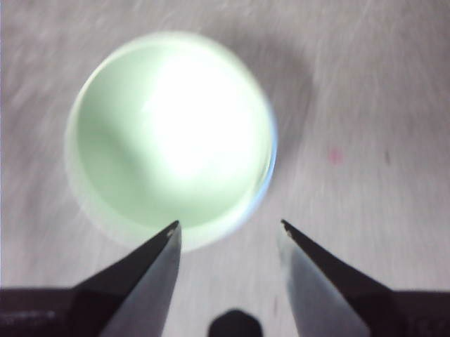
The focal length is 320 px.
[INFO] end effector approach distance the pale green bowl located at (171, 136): 14.5cm.
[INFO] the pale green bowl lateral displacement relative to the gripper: 5.0cm left.
